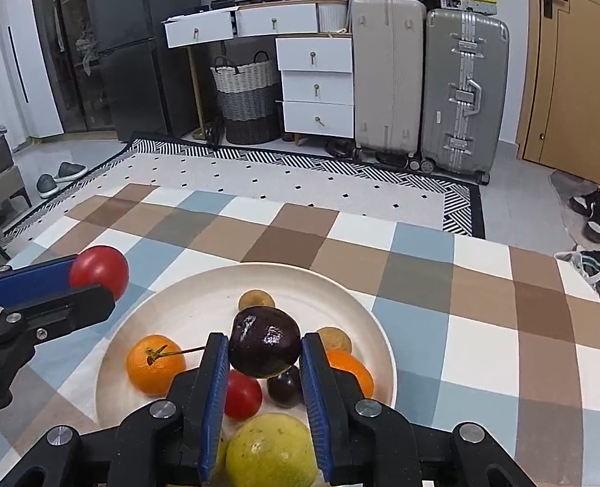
**Are the camera and the spot at pixel <364, 250> separated by more than 94 cm? Return a boolean.**
False

**How far from the spot at pixel <364, 250> is the spot at pixel <164, 146>? (Unit: cm)**
Approximately 215 cm.

**Is the spot at pixel <122, 166> less than 80 cm out from the lens? Return a boolean.**
False

**Tell me the distance from the viewpoint to the spot at pixel <69, 170>. (Unit: cm)**
Approximately 186 cm.

